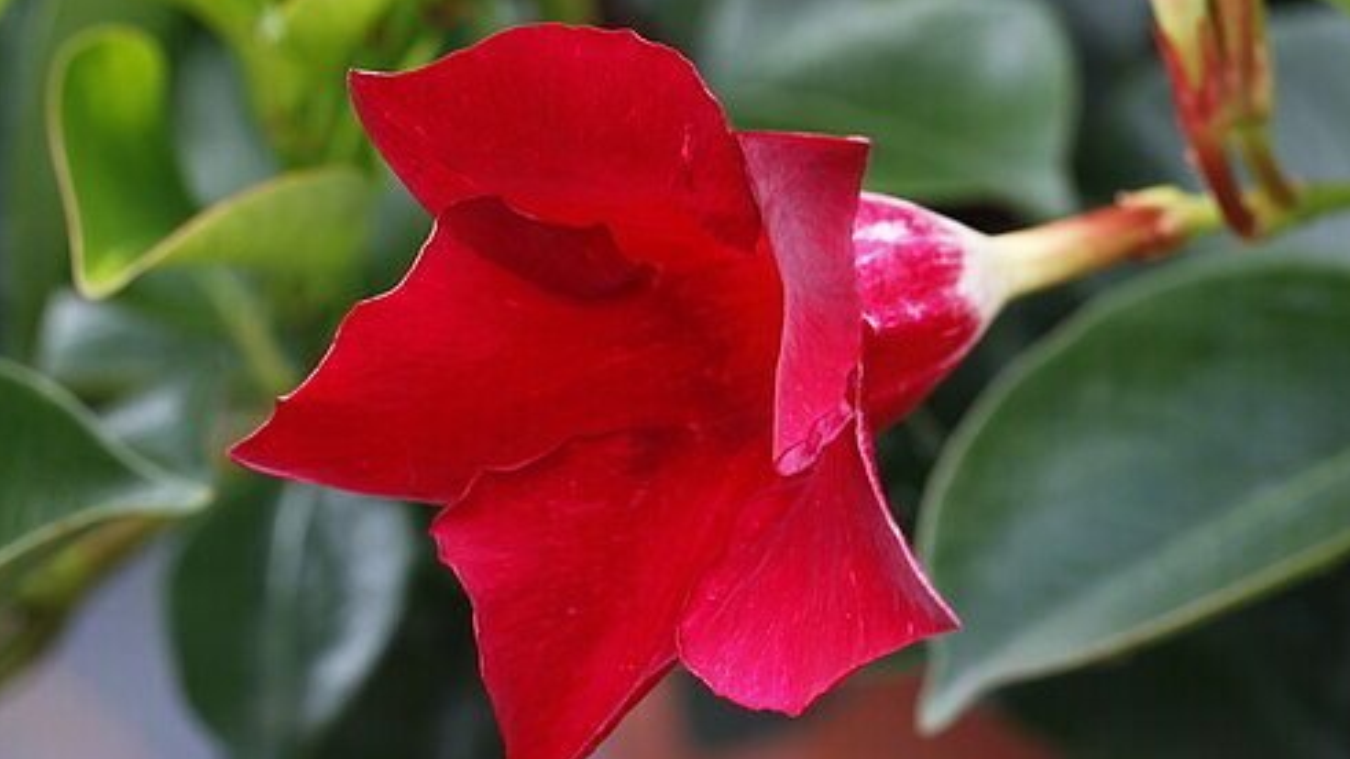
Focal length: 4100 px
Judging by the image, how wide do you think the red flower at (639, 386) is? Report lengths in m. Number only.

0.065

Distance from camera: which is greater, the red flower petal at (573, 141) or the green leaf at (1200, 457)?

green leaf

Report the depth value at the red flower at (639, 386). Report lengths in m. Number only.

0.358

